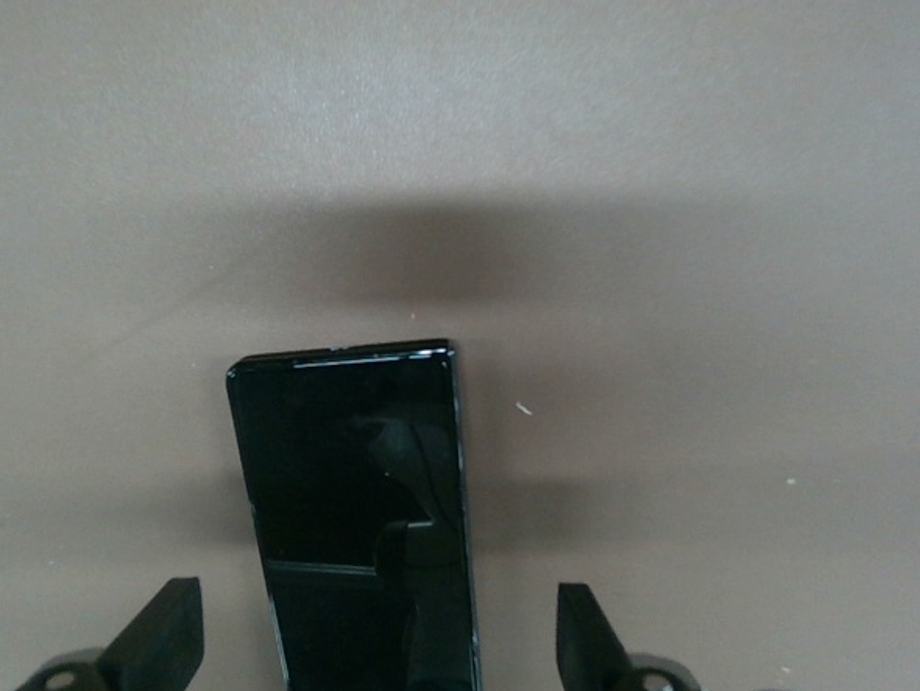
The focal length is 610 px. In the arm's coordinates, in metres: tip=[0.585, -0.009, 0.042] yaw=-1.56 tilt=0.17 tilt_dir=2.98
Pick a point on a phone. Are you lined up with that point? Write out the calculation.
Phone: pixel (359, 531)
Spot straight below the gripper: (393, 529)
Gap right in the image ≈ -0.012 m
Gap up in the image ≈ -0.001 m
Image right, in the arm's axes = (cos(yaw), sin(yaw)) = (cos(-1.56), sin(-1.56)) = (0.011, -1.000)
Image up, in the arm's axes = (-sin(yaw), cos(yaw)) = (1.000, 0.011)
Move = gap right · image right + gap up · image up = -0.012 · (0.011, -1.000) + (-0.001) · (1.000, 0.011) = (-0.001, 0.012) m
Target = tip + move = (0.585, -0.009) + (-0.001, 0.012) = (0.584, 0.003) m
Distance to move = √((-0.001)² + 0.012²) = 0.012 m
Lined up (within 0.02 m)? 0.012 < 0.02, so yes
